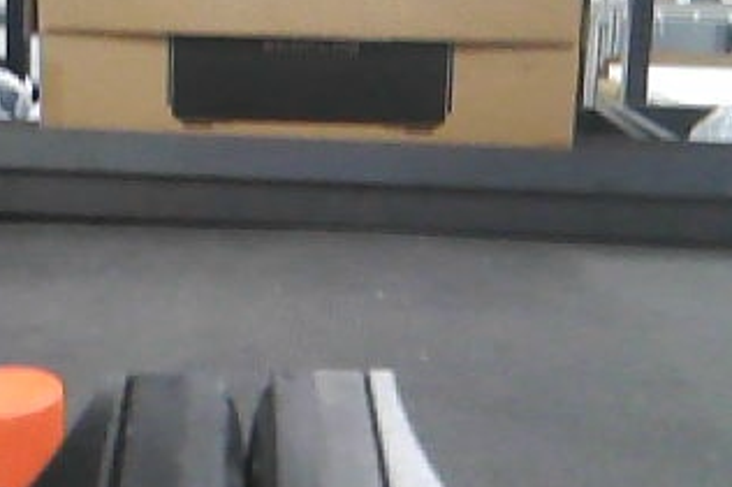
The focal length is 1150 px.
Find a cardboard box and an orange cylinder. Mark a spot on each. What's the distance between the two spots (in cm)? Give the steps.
Cardboard box: pixel (281, 10), depth ≈ 96.7 cm
Orange cylinder: pixel (3, 413), depth ≈ 41.9 cm
Gap in the image plane ≈ 23.7 cm
Depth gap = 96.7 - 41.9 = 54.8 cm
Total distance = √(gap in the image plane² + depth gap²) = √(23.7² + 54.8²) = 59.7 cm
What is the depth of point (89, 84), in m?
0.987
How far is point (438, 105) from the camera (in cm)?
98.7
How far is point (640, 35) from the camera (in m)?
1.908
